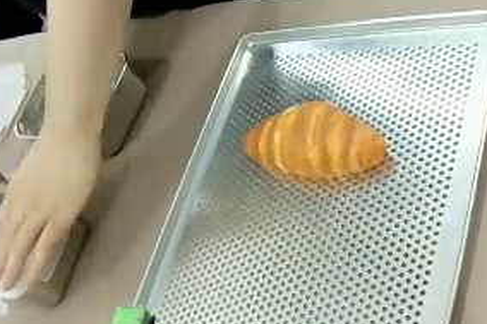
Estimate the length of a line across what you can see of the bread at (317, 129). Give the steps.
Physical span ≈ 7.2 cm
Edges: (317, 100), (317, 182)
Span in pixels = 182 − 100 = 82 px
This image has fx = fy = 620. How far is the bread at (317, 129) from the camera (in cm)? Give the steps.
Depth = focal length × physical span / span in pixels = 620 × 7.2 / 82 = 54.4 cm
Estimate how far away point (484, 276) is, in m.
0.441
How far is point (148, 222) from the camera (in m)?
0.632
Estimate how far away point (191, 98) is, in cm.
70.2
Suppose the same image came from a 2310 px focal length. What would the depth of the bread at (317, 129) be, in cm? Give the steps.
Depth = focal length × physical span / span in pixels = 2310 × 7.2 / 82 = 202.8 cm
